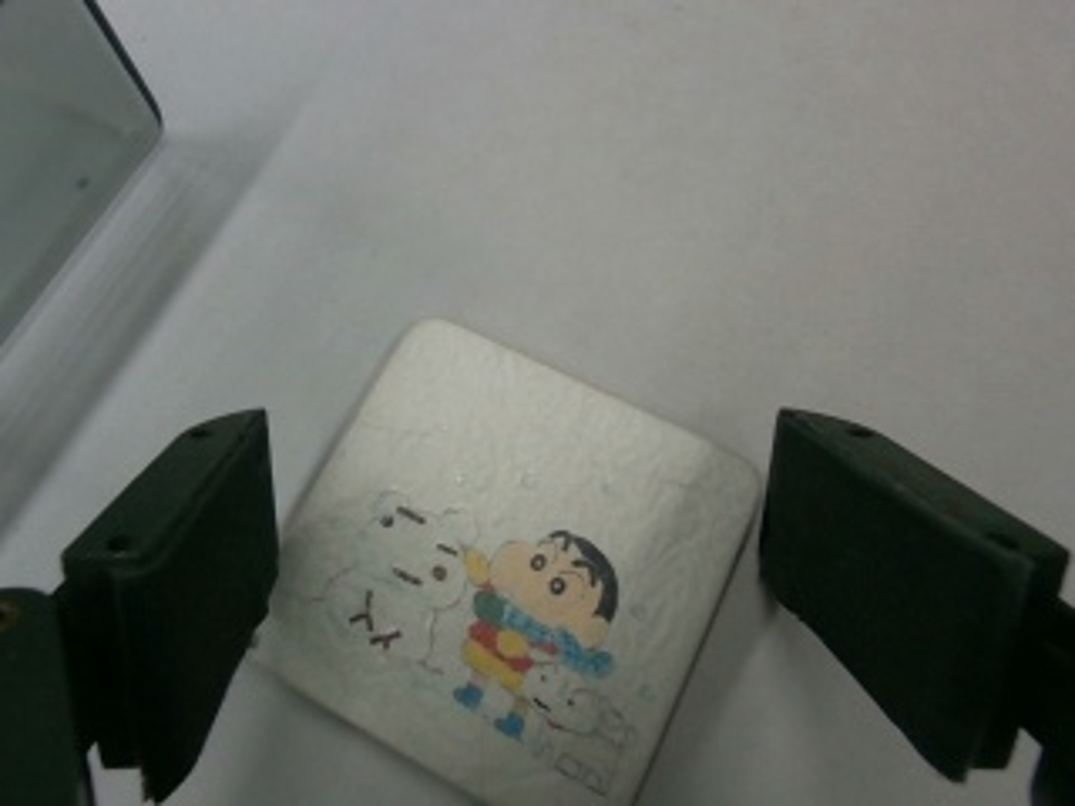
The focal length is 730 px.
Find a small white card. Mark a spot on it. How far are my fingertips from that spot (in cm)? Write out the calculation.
Where the fingertips would meet: at (522, 451), depth ≈ 11.4 cm
Small white card: at (515, 528), depth ≈ 10.9 cm
Ahead = object depth - fingertip depth = 10.9 - 11.4 = -0.5 cm
Right of the fingertips ≈ -0.1 cm
Down from the fingertips ≈ 1.1 cm
Distance = √(ahead² + right² + down²) = √((-0.5)² + (-0.1)² + 1.1²) = 1.2 cm
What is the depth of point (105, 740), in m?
0.062
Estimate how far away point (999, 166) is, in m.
0.126
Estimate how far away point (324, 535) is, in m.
0.111
